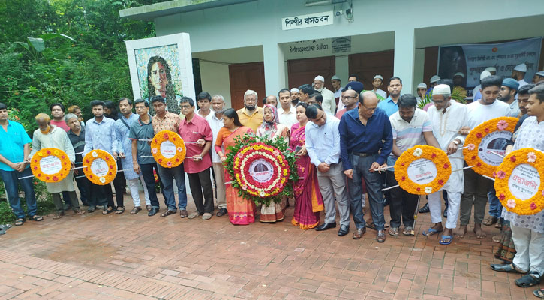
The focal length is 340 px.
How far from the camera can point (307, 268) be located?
12.7 ft

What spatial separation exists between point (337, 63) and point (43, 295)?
32.5ft

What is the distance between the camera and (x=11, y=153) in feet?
19.1

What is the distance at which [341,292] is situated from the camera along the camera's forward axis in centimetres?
336

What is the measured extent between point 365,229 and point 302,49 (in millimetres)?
7955

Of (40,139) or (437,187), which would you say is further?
(40,139)

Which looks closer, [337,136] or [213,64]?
[337,136]

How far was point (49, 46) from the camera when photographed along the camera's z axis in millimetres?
13828

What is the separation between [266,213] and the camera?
209 inches

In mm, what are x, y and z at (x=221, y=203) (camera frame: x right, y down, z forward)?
(-863, 921, 5914)

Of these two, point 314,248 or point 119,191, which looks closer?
point 314,248

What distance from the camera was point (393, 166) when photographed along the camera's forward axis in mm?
4367

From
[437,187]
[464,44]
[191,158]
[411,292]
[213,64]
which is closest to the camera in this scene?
[411,292]

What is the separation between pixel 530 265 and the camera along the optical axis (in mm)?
3320

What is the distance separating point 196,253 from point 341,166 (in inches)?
86.7

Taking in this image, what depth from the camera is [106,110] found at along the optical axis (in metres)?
7.00

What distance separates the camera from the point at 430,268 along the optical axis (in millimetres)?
3703

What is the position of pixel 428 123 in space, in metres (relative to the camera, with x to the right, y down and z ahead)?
(1.92, -0.33, 4.23)

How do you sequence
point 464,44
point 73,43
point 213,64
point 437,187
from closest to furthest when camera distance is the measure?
1. point 437,187
2. point 464,44
3. point 213,64
4. point 73,43

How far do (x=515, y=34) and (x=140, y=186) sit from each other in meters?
10.2

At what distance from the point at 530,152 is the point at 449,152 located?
1.07 metres

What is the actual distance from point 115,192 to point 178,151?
184 centimetres

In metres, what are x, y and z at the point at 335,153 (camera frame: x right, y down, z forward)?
(0.84, 0.04, 4.53)
